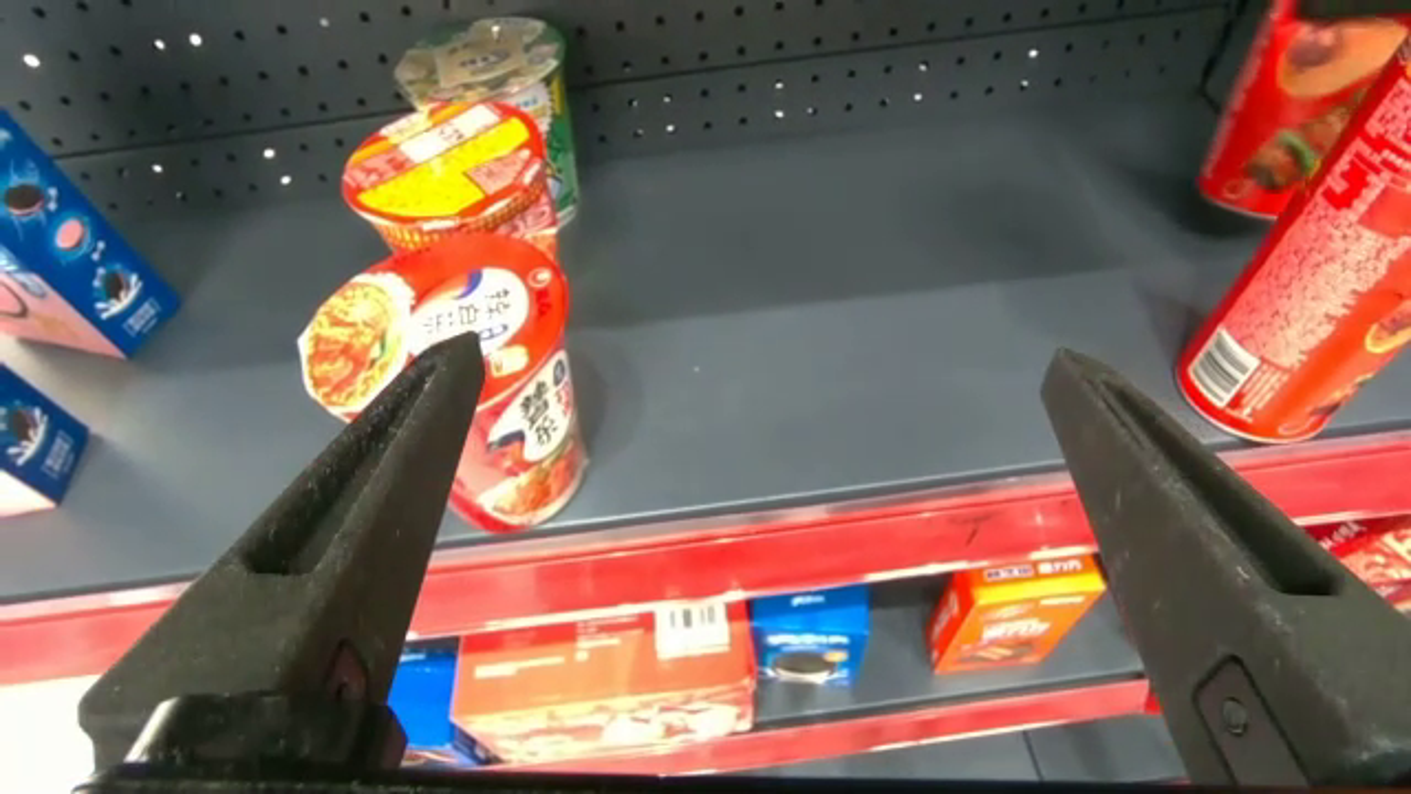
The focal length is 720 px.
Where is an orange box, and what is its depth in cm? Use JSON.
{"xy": [1010, 607], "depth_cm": 57.2}
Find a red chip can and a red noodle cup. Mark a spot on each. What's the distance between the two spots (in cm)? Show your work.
Red chip can: pixel (1306, 329), depth ≈ 29.3 cm
Red noodle cup: pixel (448, 173), depth ≈ 32.2 cm
Difference across the image ≈ 36.7 cm
Depth difference = 32.2 - 29.3 = 2.9 cm
Straight-line distance = sqrt(difference across the image^2 + depth difference^2) = sqrt(36.7^2 + 2.9^2) = 36.8 cm
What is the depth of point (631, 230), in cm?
46.2
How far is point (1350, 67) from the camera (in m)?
0.344
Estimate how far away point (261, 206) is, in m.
0.506
